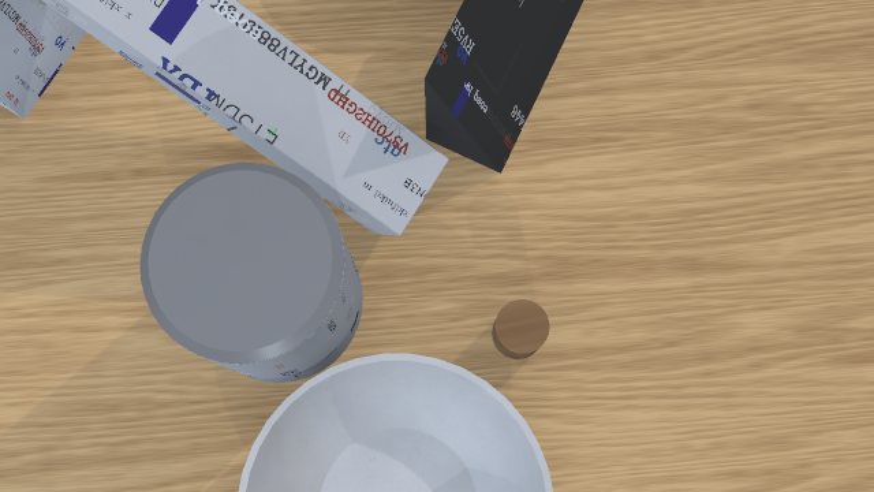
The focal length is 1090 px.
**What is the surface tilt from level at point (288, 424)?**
62°

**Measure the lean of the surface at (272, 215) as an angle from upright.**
90°

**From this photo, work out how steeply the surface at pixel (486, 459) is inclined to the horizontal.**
43°

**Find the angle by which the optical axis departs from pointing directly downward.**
11°

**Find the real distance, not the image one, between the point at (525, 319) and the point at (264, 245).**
13.0 cm

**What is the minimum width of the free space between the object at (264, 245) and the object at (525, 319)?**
5.9 cm

